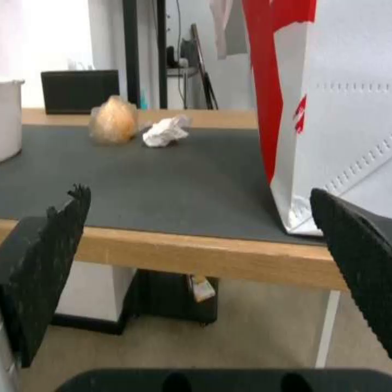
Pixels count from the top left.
The real-world width of the crumpled tissue at pixel [165, 133] is close to four centimetres.
The distance separating the beige knotted bag at pixel [112, 126] and the crumpled tissue at pixel [165, 133] is roughly ten centimetres.
The image puts the crumpled tissue at pixel [165, 133] at a depth of forty-seven centimetres.
